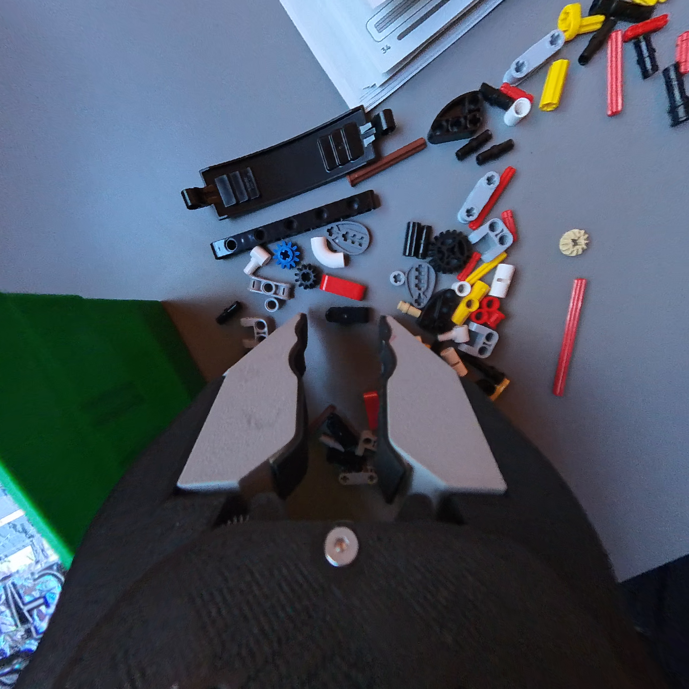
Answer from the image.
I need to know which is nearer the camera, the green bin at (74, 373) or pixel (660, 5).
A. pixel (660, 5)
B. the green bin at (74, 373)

B

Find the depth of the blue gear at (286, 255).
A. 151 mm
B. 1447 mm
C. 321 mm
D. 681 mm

A

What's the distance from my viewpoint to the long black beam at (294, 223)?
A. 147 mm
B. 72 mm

A

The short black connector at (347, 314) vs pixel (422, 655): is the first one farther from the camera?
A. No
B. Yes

B

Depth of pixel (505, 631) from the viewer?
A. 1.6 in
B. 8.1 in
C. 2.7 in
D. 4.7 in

A

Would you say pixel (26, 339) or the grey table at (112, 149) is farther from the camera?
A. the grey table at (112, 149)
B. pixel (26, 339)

A

